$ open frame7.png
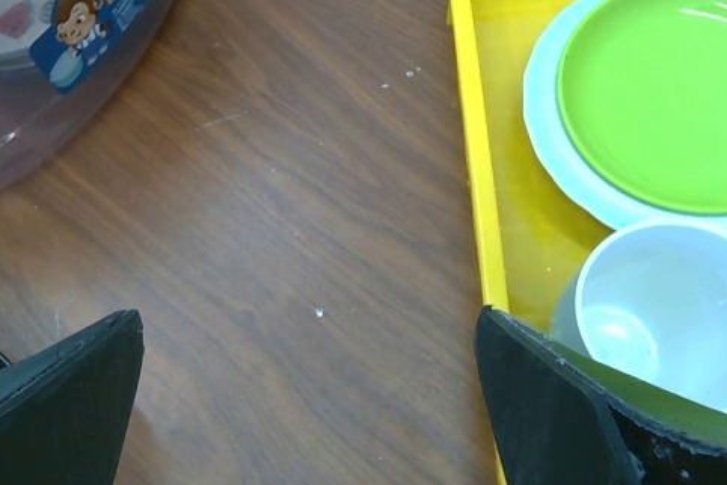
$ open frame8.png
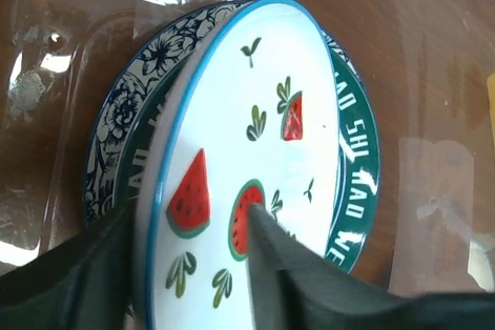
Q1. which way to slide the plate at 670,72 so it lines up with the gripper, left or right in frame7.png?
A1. Left.

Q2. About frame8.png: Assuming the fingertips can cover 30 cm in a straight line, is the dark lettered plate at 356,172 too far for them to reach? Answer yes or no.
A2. No.

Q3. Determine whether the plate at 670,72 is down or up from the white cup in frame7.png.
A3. Up.

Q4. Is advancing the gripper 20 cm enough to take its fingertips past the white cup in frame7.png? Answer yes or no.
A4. Yes.

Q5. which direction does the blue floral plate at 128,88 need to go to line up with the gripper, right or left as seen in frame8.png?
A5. Right.

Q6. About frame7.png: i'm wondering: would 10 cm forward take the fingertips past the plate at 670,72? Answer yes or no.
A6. No.

